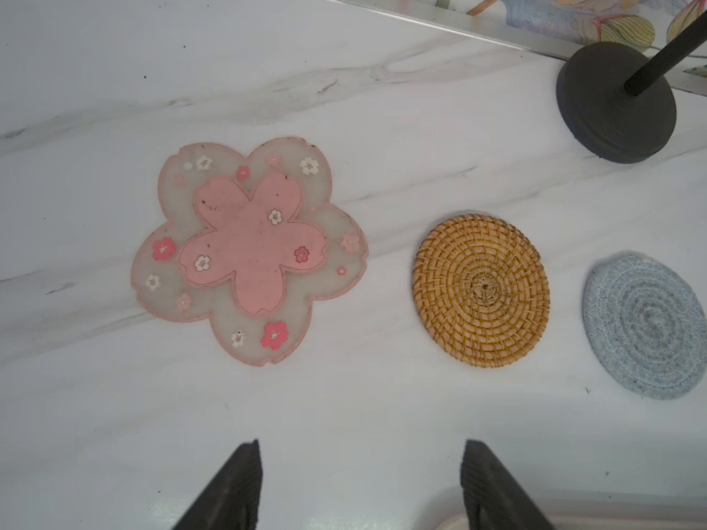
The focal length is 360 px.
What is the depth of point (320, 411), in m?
0.236
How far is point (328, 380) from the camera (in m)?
0.241
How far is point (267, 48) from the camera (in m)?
0.297
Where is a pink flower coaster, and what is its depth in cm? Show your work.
Location: (255, 249)
Edge pixels: (158, 189), (347, 290)
Span in pixels = sqrt((347 - 158)^2 + (290 - 189)^2) = 214 px
True span ≈ 14.5 cm
Distance = focal length * true span / span in pixels = 360 * 14.5 / 214 = 24.4 cm
